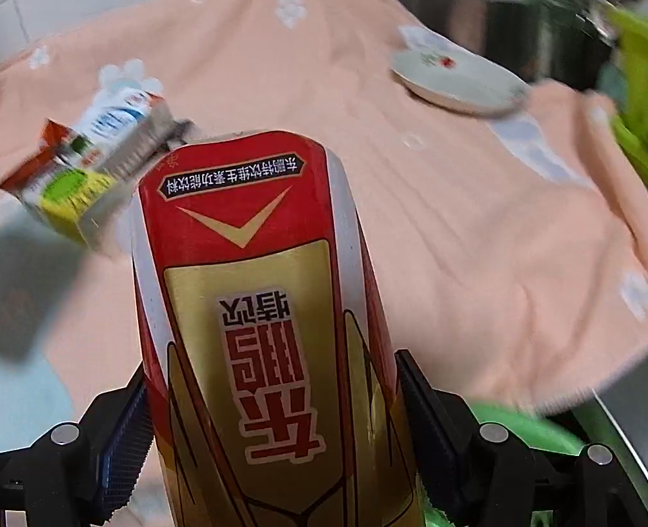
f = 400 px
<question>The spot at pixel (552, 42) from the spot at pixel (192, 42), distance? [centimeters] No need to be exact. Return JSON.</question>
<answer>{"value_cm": 51}</answer>
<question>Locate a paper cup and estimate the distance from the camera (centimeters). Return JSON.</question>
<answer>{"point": null, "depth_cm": null}</answer>
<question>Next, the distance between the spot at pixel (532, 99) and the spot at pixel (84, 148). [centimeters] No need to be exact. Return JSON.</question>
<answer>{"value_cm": 51}</answer>
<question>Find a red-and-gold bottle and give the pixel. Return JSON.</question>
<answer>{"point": [277, 397]}</answer>
